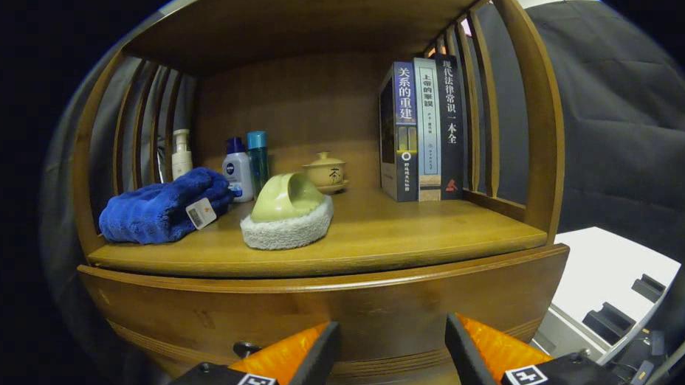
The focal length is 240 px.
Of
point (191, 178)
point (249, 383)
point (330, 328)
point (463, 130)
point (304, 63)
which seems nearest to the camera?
point (249, 383)

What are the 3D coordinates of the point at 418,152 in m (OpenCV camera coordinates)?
(0.108, -0.070, 0.336)

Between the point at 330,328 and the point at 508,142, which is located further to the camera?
the point at 508,142

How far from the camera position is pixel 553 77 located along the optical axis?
5.22 inches

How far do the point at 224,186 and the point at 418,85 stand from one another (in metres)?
0.344

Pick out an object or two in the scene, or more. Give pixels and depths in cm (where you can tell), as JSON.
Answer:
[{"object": "lidded tea cup", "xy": [326, 172], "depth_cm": 45.4}, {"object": "folded blue towel", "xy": [159, 209]}, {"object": "small dark knob", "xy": [244, 349]}, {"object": "white table", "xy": [610, 276]}, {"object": "white pump bottle", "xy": [181, 152]}, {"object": "countertop", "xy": [425, 236], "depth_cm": 19.9}]

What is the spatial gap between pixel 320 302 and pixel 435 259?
0.093m

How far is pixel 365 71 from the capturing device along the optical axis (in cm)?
50.3

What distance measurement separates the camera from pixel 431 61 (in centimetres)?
31.2

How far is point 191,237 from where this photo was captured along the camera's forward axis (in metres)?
0.251

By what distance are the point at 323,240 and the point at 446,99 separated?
0.969 ft

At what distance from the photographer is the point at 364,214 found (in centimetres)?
29.3

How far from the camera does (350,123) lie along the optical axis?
0.524m

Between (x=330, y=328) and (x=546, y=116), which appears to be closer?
(x=330, y=328)

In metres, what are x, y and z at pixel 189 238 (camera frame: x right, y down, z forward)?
(-0.190, 0.053, 0.247)

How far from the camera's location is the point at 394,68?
322mm

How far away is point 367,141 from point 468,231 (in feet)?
1.244

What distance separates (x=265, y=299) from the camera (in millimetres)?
126
